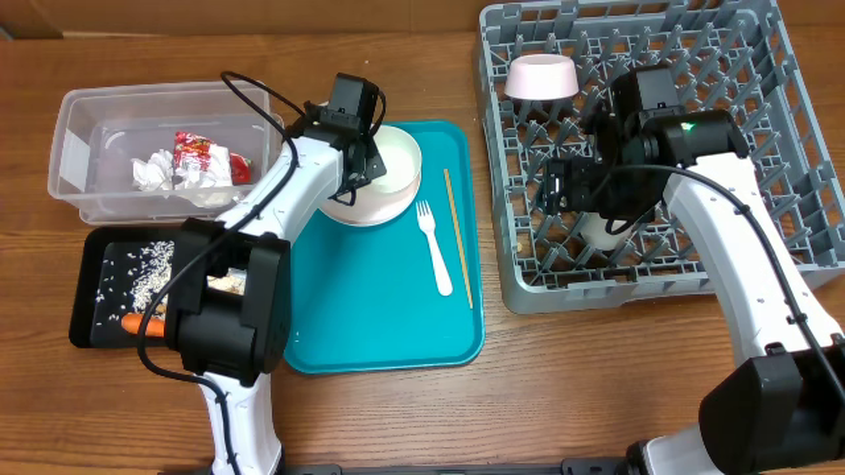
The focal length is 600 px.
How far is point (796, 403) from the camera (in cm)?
41.5
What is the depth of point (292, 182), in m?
0.58
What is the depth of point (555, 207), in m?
0.71
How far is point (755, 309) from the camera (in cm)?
44.2
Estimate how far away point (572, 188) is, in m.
0.69
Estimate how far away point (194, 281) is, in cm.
50.1
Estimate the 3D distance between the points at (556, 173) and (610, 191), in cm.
7.4
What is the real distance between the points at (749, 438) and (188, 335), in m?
0.44
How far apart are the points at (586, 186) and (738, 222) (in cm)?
23.4
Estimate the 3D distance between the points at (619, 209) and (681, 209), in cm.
17.2
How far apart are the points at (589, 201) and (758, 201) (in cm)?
22.2
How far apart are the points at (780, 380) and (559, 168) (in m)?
0.37
